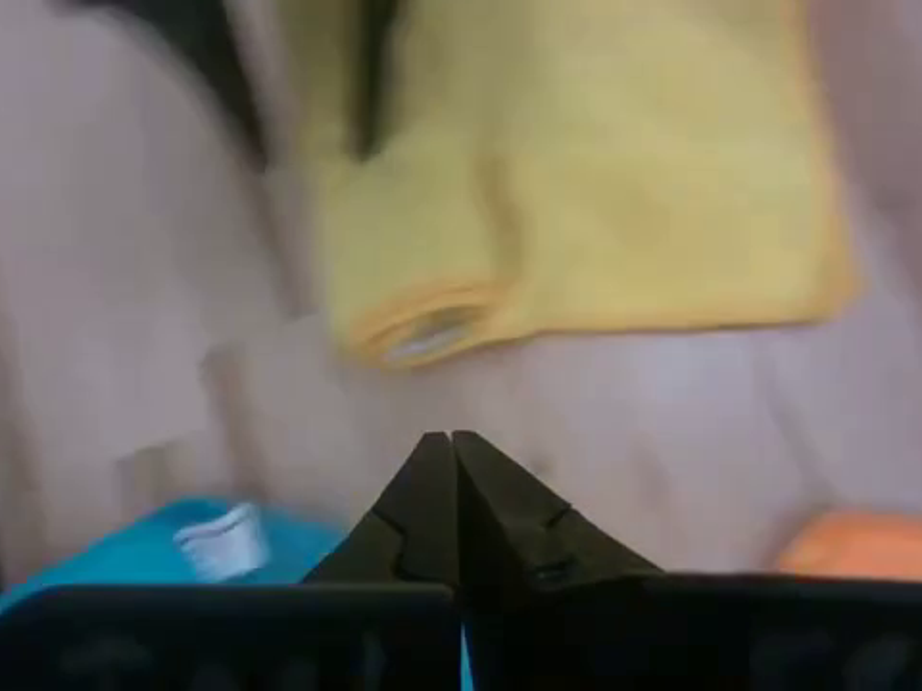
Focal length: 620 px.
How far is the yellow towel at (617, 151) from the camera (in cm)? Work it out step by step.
Physical size ~ 17.3 cm
Endpoints: (314, 186), (825, 128)
Size in the image = sqrt((825 - 314)**2 + (186 - 128)**2) = 514 px
Depth = focal length * physical size / size in the image = 620 * 17.3 / 514 = 20.9 cm
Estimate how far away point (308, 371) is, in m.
0.220
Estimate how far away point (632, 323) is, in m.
0.203
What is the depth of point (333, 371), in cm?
21.9
